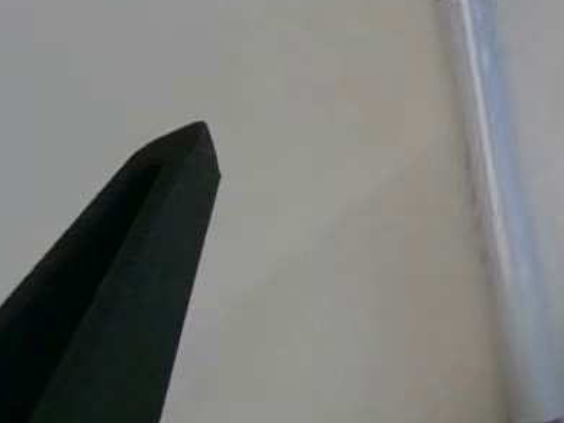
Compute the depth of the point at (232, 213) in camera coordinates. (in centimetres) The point at (232, 213) sits about 19.6 centimetres away.
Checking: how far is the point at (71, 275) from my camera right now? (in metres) I'd estimate 0.100 metres.
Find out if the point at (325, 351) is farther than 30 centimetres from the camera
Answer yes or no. no
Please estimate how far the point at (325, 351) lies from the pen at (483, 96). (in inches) Straight line: 2.3 inches.
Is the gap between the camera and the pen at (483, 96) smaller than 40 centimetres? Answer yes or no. yes
